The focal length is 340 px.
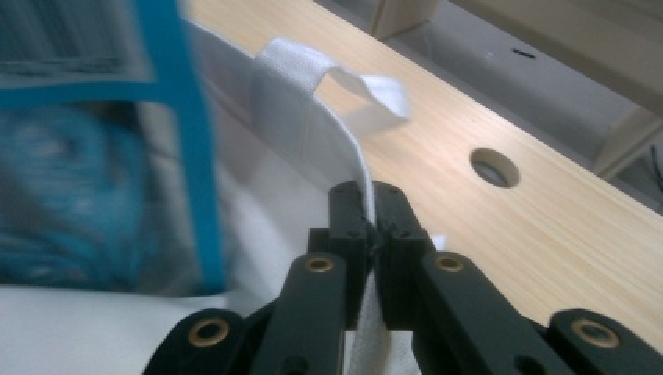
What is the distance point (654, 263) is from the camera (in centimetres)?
27.7

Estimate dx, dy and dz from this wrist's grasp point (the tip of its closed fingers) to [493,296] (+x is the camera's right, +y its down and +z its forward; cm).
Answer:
(1.9, 1.2, -5.4)

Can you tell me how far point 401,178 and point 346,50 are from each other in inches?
7.30

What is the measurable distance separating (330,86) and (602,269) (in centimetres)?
27.9

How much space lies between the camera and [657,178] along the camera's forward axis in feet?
4.52

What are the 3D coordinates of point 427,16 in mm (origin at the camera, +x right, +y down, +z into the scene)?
(539, -952, 1884)

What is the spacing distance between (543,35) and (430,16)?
2.765 feet

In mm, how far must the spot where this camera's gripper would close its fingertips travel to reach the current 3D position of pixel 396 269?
39

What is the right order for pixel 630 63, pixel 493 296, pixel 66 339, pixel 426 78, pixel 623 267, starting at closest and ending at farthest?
pixel 493 296
pixel 66 339
pixel 623 267
pixel 426 78
pixel 630 63

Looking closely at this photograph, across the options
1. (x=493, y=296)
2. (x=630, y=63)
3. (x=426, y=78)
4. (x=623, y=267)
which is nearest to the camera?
(x=493, y=296)

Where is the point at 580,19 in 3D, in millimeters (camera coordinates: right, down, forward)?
(826, -554, 1114)

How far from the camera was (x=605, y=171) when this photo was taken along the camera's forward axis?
1324 mm

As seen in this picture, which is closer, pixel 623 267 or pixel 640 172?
pixel 623 267

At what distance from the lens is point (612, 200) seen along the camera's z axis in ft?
1.03

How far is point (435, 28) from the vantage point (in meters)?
1.89

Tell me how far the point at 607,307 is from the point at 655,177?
1.62m

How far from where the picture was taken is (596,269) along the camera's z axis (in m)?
0.26

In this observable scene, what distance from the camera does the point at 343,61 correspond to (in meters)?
0.37

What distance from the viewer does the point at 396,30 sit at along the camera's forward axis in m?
1.78

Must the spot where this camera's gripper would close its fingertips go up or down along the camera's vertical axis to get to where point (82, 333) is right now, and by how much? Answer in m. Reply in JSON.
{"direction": "down", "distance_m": 0.062}

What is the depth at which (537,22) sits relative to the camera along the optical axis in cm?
120.1

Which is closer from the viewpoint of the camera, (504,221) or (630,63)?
(504,221)

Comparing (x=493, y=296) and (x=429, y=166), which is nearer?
(x=493, y=296)

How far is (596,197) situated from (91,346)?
1.299 ft

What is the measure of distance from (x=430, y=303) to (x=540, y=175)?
0.31 metres

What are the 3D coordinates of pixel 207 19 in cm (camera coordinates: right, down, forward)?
(-13.6, -18.4, 37.1)

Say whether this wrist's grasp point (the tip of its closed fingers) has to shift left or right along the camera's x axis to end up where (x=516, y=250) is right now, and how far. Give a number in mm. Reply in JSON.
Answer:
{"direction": "right", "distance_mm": 134}
